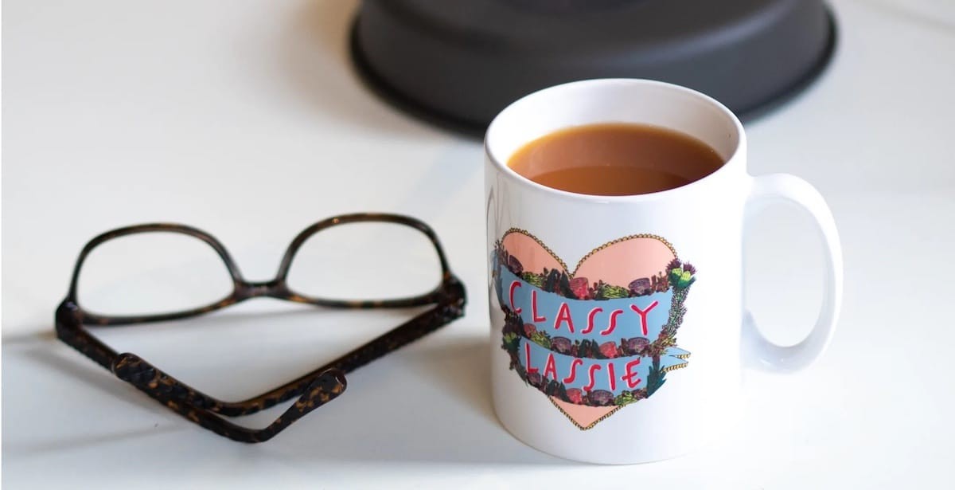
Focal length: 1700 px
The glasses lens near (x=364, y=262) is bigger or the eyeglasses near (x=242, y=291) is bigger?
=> The eyeglasses.
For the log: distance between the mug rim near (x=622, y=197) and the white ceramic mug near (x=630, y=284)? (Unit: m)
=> 0.028 m.
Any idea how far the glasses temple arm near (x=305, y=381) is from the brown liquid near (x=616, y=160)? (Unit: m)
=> 0.131 m.
